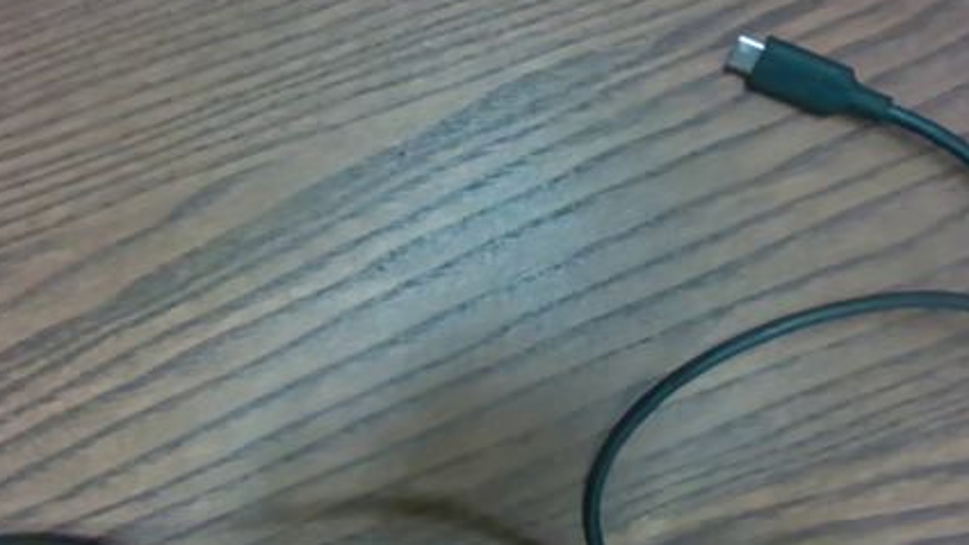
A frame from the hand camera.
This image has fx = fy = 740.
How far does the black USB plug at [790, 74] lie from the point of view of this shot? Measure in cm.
I'd say 18.5 centimeters.
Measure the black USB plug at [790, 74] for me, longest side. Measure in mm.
close to 41 millimeters
